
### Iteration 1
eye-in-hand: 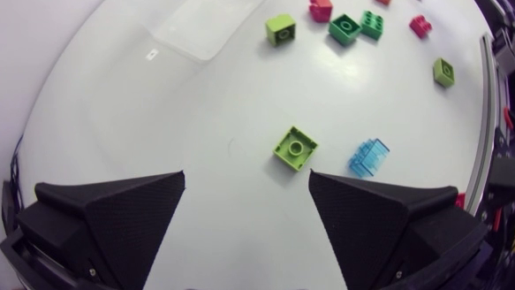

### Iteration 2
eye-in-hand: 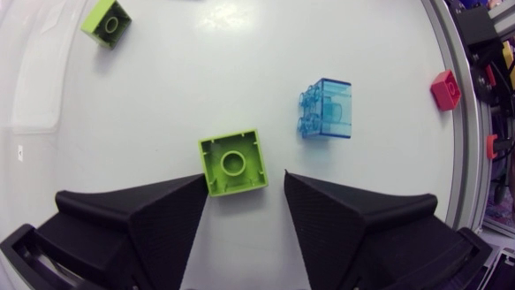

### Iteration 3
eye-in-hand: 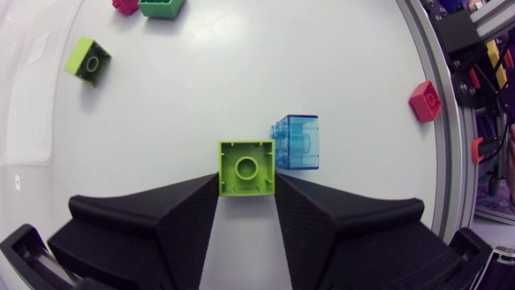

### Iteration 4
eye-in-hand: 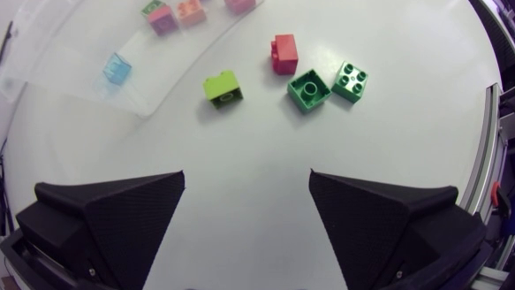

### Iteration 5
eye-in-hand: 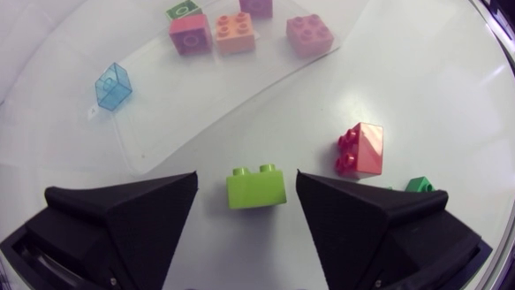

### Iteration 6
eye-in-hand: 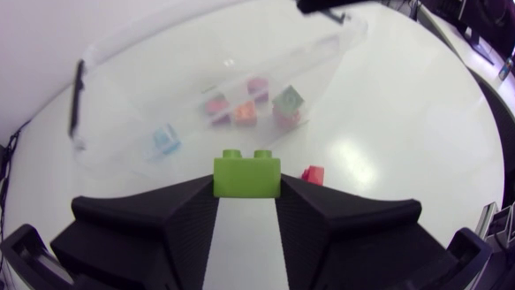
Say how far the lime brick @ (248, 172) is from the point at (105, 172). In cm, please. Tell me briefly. Roughly 8.6 cm in a straight line.
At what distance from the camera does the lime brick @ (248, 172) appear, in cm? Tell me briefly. It's 9.9 cm away.
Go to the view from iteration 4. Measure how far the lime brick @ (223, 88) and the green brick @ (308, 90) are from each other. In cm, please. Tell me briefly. Around 8.3 cm, point to point.
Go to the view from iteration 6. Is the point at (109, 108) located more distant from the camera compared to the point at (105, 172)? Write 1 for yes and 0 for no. 1
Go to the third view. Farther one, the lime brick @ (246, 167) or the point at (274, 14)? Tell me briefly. It's the point at (274, 14).
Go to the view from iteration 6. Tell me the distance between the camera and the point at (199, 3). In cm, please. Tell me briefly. Roughly 20.3 cm from the viewpoint.
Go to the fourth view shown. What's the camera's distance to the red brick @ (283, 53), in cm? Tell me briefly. Close to 17.6 cm.
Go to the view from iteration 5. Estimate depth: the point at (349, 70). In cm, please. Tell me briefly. Estimated at 15.8 cm.
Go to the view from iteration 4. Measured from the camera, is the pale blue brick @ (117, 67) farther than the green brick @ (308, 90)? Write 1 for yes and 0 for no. 0
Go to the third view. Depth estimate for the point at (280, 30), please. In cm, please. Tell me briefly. 14.7 cm or so.
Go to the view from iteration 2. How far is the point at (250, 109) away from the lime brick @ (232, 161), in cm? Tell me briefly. About 3.7 cm apart.
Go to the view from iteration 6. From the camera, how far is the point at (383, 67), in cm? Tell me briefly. Roughly 36.8 cm.
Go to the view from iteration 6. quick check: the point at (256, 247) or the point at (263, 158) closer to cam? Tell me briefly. Going with the point at (263, 158).
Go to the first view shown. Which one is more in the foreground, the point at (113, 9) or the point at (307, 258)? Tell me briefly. Going with the point at (307, 258).
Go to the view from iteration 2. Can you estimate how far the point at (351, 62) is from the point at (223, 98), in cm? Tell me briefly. Around 10.2 cm.
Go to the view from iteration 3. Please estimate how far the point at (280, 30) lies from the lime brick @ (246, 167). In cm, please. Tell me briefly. Straight line: 11.6 cm.
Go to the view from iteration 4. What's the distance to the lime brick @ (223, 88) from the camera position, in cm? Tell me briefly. Approximately 17.4 cm.
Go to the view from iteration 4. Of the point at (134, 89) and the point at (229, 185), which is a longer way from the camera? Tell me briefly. It would be the point at (229, 185).
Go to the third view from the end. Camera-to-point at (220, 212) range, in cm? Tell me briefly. 19.2 cm, roughly.
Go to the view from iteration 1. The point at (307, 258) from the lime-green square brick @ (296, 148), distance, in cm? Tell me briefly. It's about 11.9 cm.
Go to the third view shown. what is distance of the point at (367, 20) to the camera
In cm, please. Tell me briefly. Roughly 16.3 cm from the viewpoint.
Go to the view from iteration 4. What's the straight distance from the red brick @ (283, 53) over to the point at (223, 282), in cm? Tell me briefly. Around 24.8 cm.
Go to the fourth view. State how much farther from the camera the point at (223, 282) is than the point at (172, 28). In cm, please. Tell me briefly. Approximately 4.4 cm.
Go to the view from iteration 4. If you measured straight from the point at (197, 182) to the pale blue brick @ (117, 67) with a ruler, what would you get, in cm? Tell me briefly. Around 13.3 cm, point to point.
